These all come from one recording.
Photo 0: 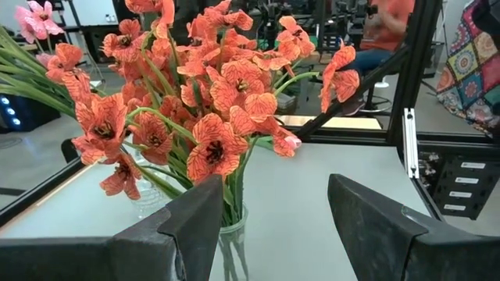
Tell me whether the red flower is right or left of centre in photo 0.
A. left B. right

A.

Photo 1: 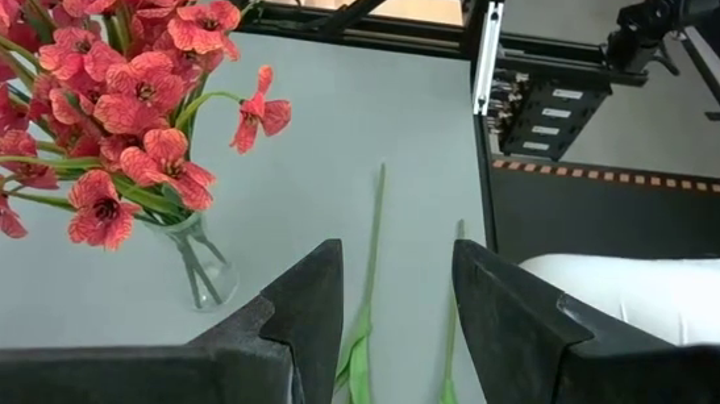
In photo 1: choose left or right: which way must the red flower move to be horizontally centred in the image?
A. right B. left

A.

